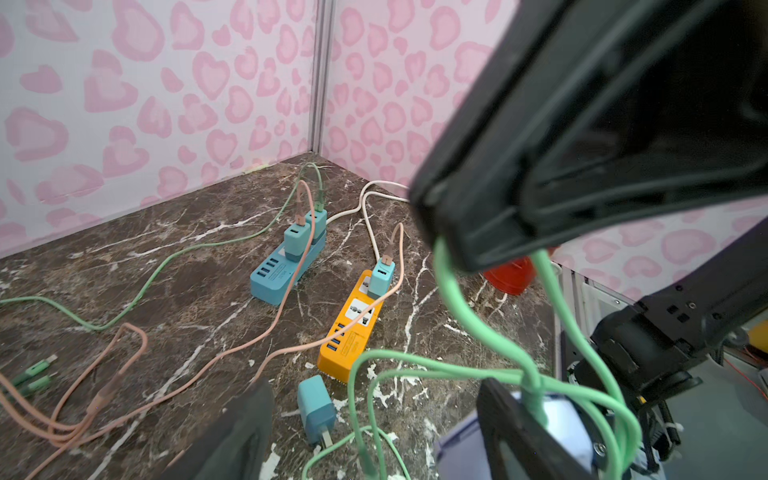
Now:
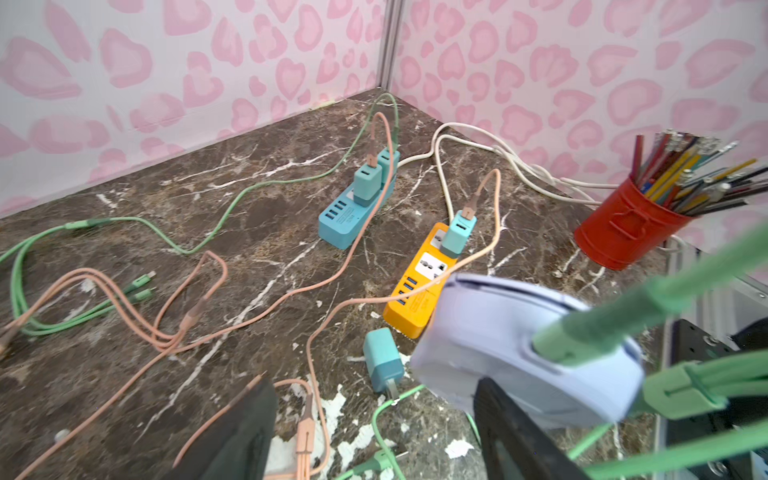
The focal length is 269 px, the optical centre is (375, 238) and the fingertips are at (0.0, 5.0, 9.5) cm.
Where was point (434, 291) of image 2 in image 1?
[363, 334]
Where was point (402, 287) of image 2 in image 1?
[333, 333]
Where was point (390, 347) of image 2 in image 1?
[321, 393]
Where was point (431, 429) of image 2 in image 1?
[366, 470]
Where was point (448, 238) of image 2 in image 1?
[372, 283]
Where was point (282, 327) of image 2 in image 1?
[210, 393]
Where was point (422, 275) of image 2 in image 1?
[351, 320]
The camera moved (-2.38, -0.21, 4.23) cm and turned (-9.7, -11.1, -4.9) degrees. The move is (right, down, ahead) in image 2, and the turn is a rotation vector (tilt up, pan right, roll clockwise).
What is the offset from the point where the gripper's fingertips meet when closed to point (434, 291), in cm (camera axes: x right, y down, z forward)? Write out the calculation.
Same point in image 1: (363, 334)
Lens distortion: small
Without the rotation = (363, 334) rotated by (9.7, 11.1, 4.9) degrees = (409, 286)
Disparity in x = 409 - 434 = -25 px
Pixels from centre = 409 - 375 = 34 px
Depth = (focal length × move right - pixels from centre × move ahead) / disparity = (269 × (-2.38) - 34 × 4.23) / (-25) = (-640.22 - 143.82) / (-25) = -784.04 / (-25) = 31.4 cm
Right of the camera ≈ 6.9 cm
Down from the camera ≈ 5.8 cm
From the fingertips = (right, down, depth) - fingertips = (6.9, 5.8, 31.4) - (0.0, 5.0, 9.5) = (6.9, 0.8, 21.9) cm
Would closing now pinch that exact spot? no
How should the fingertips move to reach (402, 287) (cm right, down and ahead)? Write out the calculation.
Same point in image 1: (333, 333)
Lens distortion: small
Without the rotation = (333, 333) rotated by (9.7, 11.1, 4.9) degrees = (381, 282)
Disparity in x = 381 - 402 = -21 px
Pixels from centre = 381 - 375 = 6 px
Depth = (focal length × move right - pixels from centre × move ahead) / disparity = (269 × (-2.38) - 6 × 4.23) / (-21) = (-640.22 - 25.38) / (-21) = -665.6 / (-21) = 31.7 cm
Right of the camera ≈ 3.2 cm
Down from the camera ≈ 5.4 cm
From the fingertips = (right, down, depth) - fingertips = (3.2, 5.4, 31.7) - (0.0, 5.0, 9.5) = (3.2, 0.4, 22.2) cm
Would closing now pinch that exact spot? no
